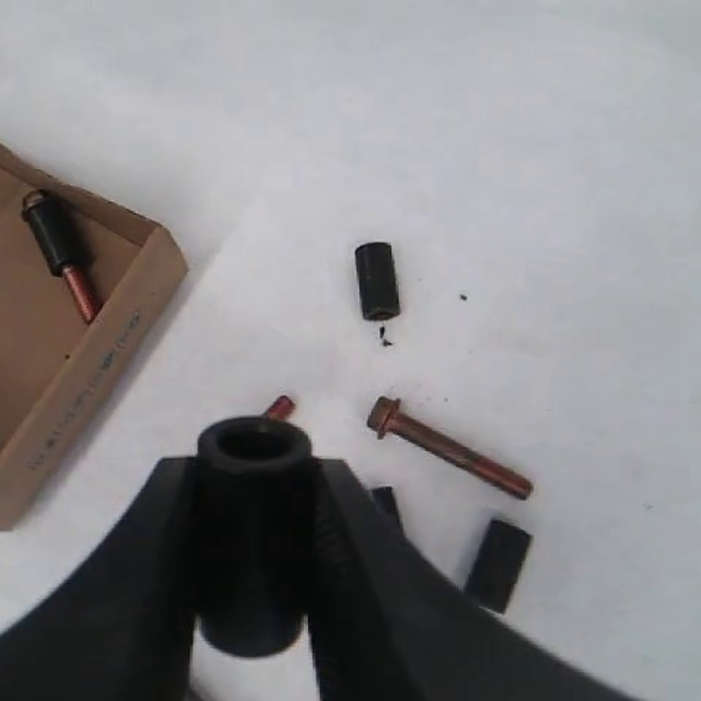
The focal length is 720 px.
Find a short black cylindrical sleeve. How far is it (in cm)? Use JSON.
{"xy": [250, 564], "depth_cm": 10.4}
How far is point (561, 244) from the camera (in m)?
0.379
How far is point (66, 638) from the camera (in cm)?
6.8
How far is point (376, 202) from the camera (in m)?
0.396
